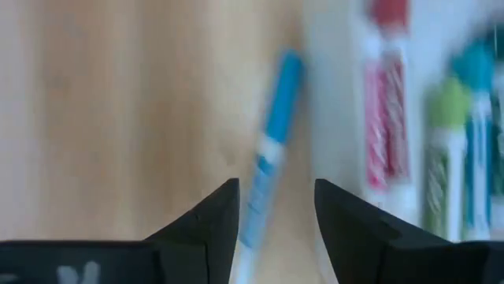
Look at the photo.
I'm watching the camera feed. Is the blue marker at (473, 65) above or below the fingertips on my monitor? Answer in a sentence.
In the picture, the blue marker at (473, 65) is above the fingertips.
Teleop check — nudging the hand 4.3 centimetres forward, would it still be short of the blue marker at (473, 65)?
no
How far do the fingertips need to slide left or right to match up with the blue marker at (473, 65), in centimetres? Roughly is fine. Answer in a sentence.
The arm's lateral step to align the jaws with the blue marker at (473, 65) is 9 centimetres right.
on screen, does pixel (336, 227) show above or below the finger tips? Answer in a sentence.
Pixel (336, 227) appears below the finger tips in the camera image.
